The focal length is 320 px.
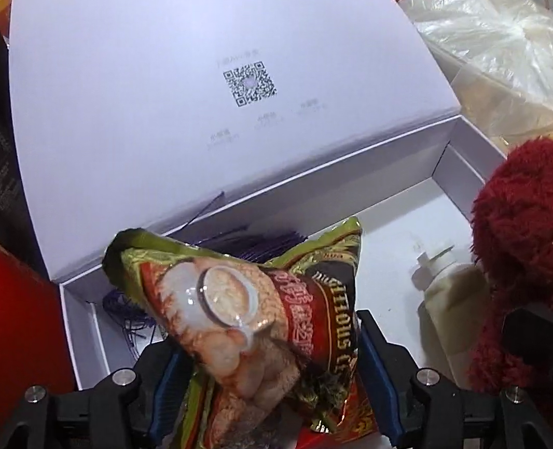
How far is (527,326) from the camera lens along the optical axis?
69 mm

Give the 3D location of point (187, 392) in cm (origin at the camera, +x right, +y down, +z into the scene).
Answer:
(-2.7, 5.2, 8.6)

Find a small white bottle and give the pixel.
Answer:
(444, 291)

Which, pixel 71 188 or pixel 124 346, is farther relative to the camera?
pixel 124 346

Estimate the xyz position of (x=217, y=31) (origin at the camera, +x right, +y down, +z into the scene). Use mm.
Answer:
(-27, -90, 127)

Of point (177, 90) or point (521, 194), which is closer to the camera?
point (521, 194)

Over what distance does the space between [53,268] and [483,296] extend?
19.3 cm

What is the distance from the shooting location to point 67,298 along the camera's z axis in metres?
0.108

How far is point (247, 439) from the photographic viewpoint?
0.095 metres

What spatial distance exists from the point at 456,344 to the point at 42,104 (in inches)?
8.75

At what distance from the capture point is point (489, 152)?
0.465 ft

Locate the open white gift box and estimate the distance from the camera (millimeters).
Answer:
(467, 150), 156 millimeters

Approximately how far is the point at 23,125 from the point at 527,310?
0.208m

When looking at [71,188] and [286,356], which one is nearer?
[286,356]

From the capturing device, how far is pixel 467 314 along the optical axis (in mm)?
126

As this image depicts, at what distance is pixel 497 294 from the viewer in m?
0.087

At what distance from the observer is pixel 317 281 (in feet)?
0.297

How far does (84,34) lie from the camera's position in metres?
0.117

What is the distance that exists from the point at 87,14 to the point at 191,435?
19.3 cm
